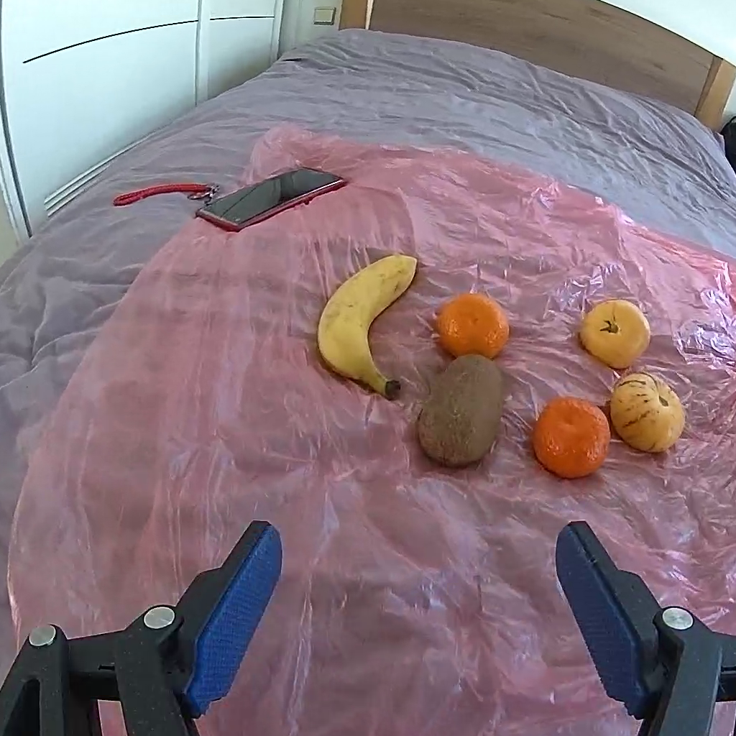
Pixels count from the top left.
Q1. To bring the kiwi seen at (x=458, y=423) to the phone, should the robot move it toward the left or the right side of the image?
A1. Left

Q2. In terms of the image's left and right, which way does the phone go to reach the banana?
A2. Right

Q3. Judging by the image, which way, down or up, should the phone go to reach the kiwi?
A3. Down

